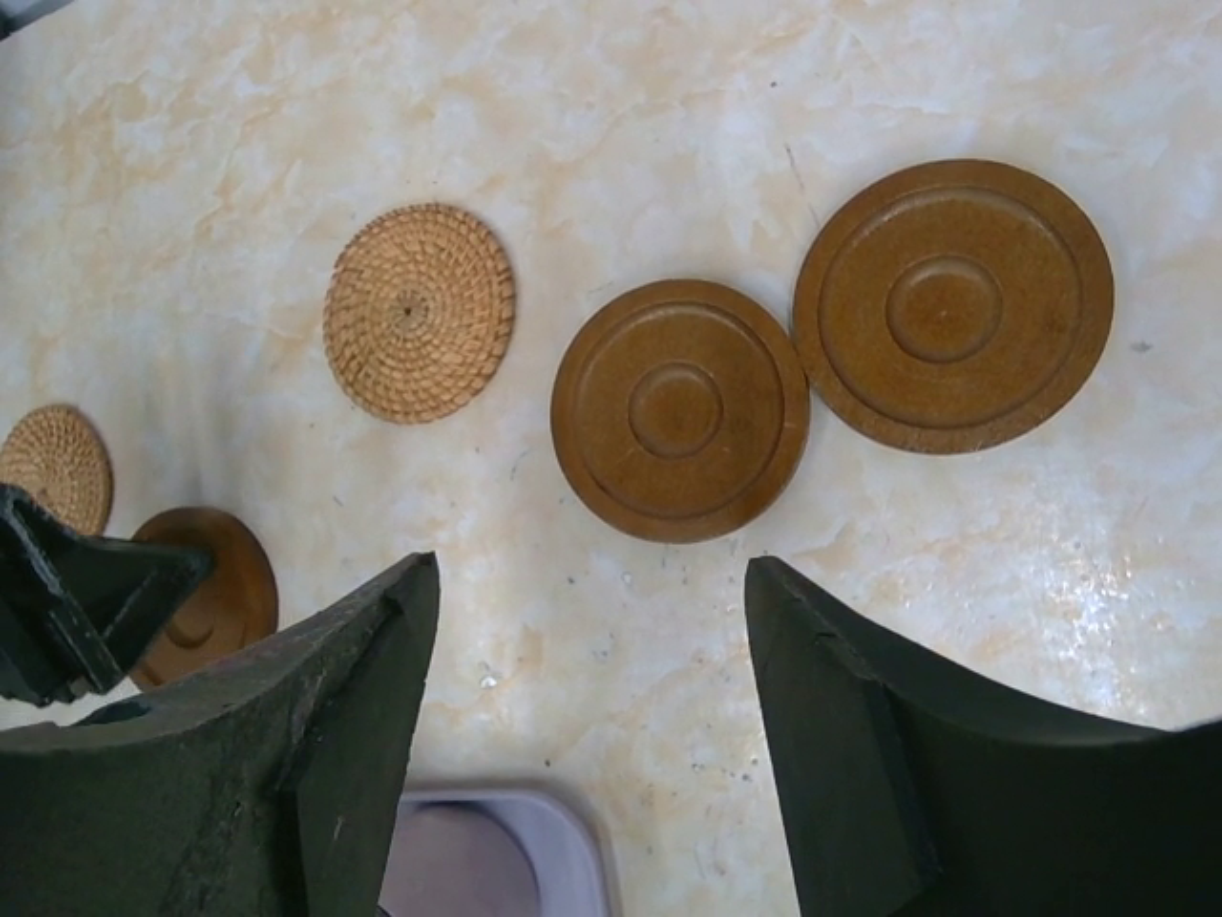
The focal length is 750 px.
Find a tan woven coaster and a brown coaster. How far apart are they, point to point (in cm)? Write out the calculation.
Tan woven coaster: pixel (417, 316), depth ≈ 35.8 cm
Brown coaster: pixel (951, 300), depth ≈ 27.8 cm
Offset across the image ≈ 22.0 cm
Depth offset = 35.8 - 27.8 = 8.0 cm
Distance = √(offset across the image² + depth offset²) = √(22.0² + 8.0²) = 23.4 cm
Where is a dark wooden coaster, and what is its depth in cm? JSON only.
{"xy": [231, 612], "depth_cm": 38.6}
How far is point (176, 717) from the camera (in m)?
0.070
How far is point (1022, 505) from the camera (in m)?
0.273
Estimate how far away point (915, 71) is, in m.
0.291
